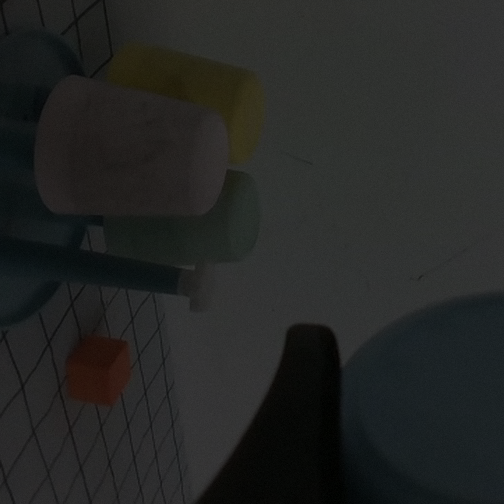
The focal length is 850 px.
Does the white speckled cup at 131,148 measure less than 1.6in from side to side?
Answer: nope
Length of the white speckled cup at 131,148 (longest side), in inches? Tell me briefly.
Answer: Lengthwise, the white speckled cup at 131,148 comes in at around 4in.
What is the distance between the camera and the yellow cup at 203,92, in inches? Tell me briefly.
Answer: From the lens, the yellow cup at 203,92 is about 21in away.
